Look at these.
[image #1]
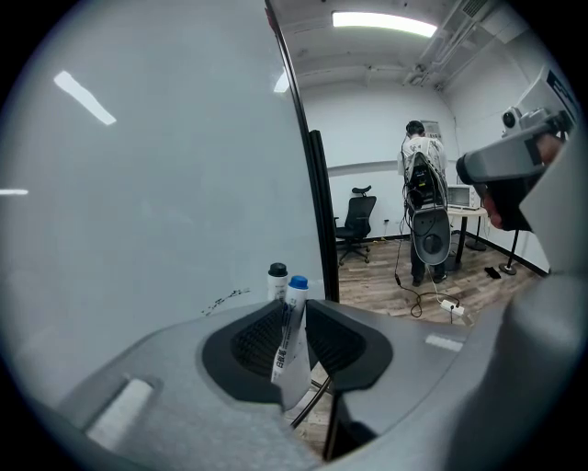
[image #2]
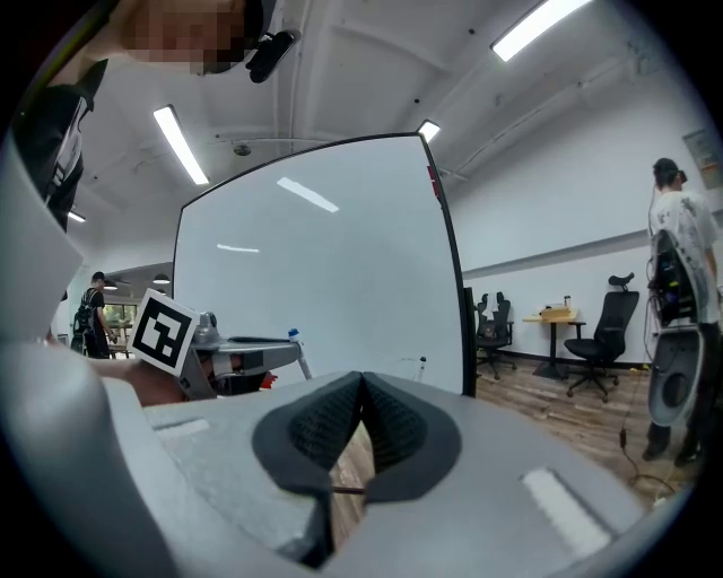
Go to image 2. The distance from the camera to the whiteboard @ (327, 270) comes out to 0.48 m.
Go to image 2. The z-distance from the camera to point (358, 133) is 1.91 m.
